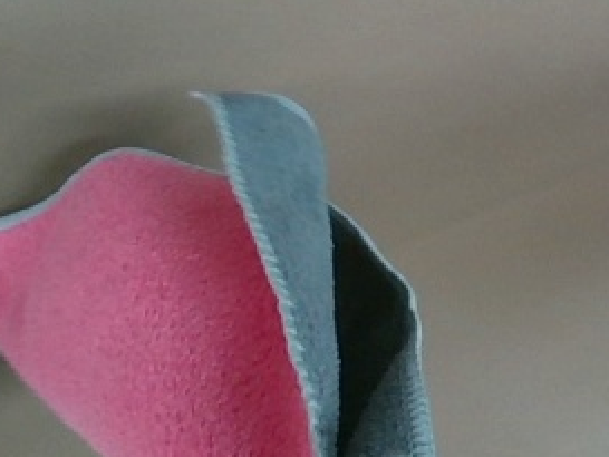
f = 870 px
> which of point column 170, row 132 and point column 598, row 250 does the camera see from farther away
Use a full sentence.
Seen from the camera, of point column 170, row 132 and point column 598, row 250 the further one is point column 598, row 250.
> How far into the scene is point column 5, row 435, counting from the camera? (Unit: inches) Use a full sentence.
In camera coordinates, point column 5, row 435 has a depth of 17.1 in.
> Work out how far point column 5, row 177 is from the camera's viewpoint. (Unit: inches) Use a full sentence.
Point column 5, row 177 has a depth from the camera of 15.8 in.
